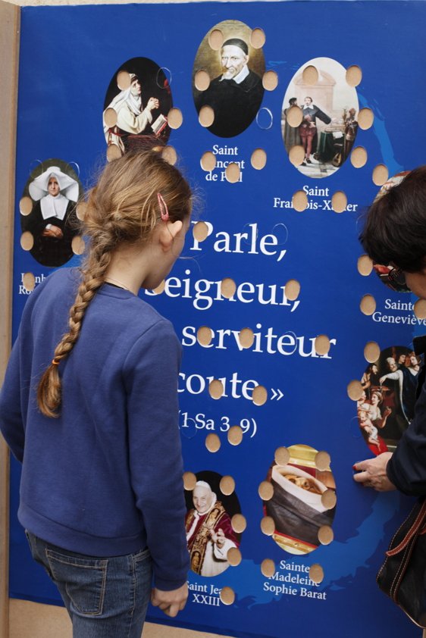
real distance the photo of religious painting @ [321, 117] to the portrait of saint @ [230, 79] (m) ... 0.197
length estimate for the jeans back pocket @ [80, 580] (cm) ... 13.7
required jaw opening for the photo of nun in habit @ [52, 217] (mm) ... 117
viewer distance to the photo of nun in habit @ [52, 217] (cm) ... 229.8
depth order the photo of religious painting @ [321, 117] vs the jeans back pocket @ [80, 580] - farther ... photo of religious painting
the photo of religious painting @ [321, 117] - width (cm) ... 14.6
